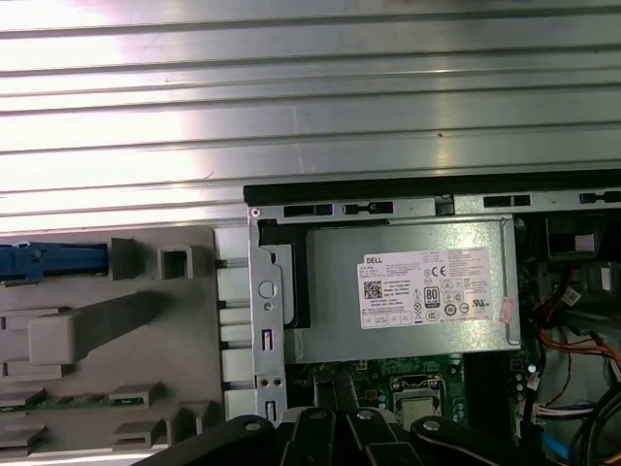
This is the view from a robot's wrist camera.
I'd like the distance from the camera to the surface at (210, 282). (Unit: inches) Tell me briefly.
Answer: Maybe 15 inches.
what is distance of the surface at (470, 434) to the camera
(Unit: inches) Tell me briefly.
Answer: 4 inches from the camera.
How far is the surface at (428, 396) from the surface at (314, 442) (inches)? Tell me briefly.
Answer: Approximately 12 inches.
how far away is the surface at (404, 364) from the camera in this shot
(Unit: inches) Tell me briefly.
Answer: About 14 inches.
What's the depth of the surface at (56, 449) in this frame (inches)? Tell me briefly.
Answer: It's roughly 14 inches from the lens.
Work out how far the surface at (461, 420) is from the surface at (404, 364). (Unit: inches) Tell me briefly.
Answer: Close to 3 inches.
Compute the depth of the surface at (314, 442) in camera coordinates. (Unit: inches) Tell me briefly.
Answer: 4 inches or so.
What is the true 3D distance from the surface at (210, 282) to the surface at (56, 449) (inches)? Tell me briefly.
Answer: approx 8 inches
